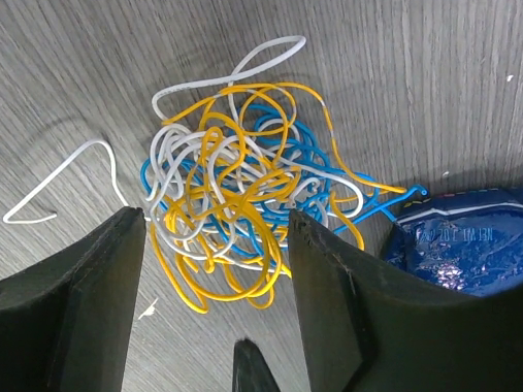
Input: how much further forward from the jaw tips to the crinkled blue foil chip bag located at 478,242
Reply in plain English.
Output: Along the tool axis, the crinkled blue foil chip bag located at 478,242 sits beyond the tool tip by 1.9 cm.
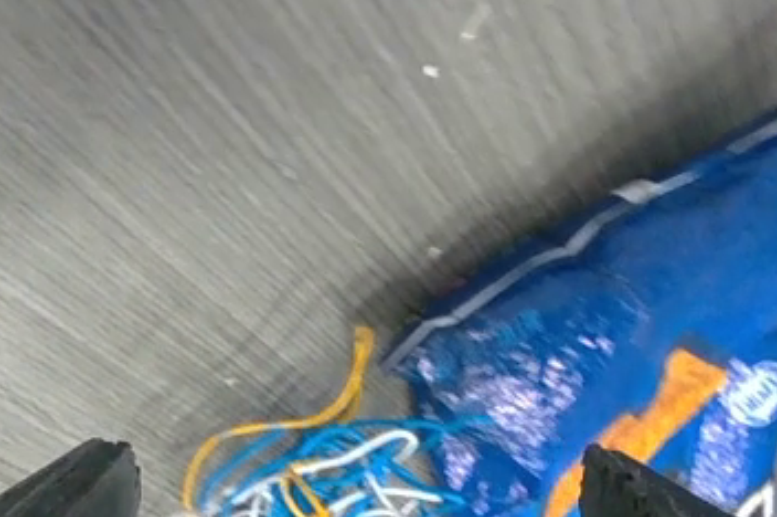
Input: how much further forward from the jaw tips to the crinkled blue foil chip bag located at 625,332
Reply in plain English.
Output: Along the tool axis, the crinkled blue foil chip bag located at 625,332 sits beyond the tool tip by 9.5 cm.
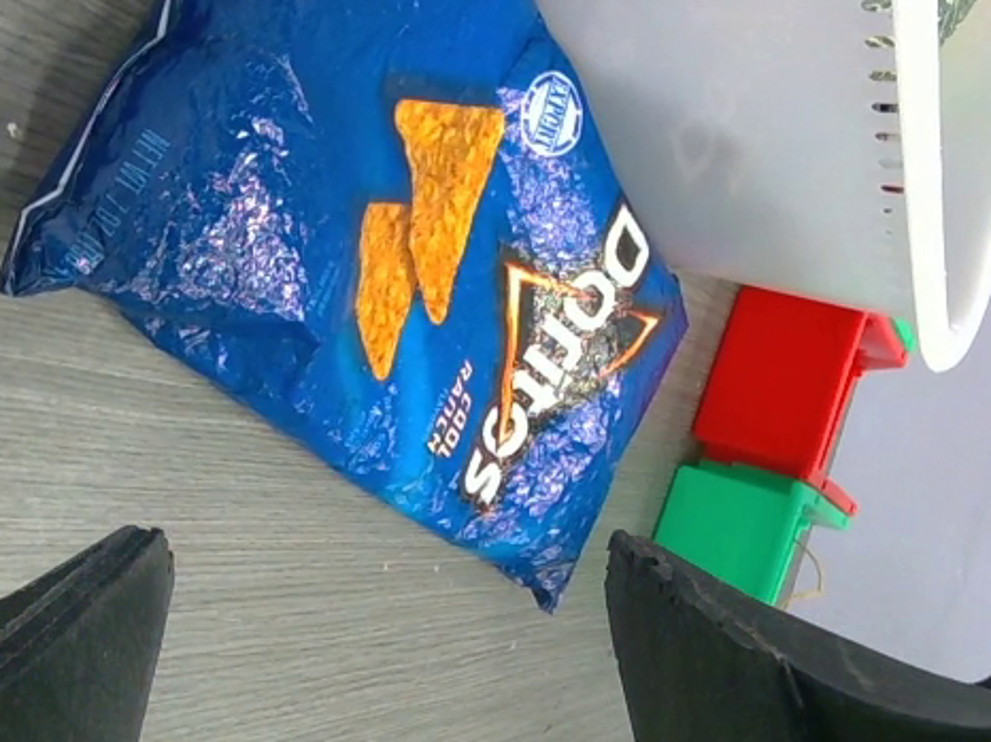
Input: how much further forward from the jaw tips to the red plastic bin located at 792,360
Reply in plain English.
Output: Along the tool axis, the red plastic bin located at 792,360 sits beyond the tool tip by 26.7 cm.
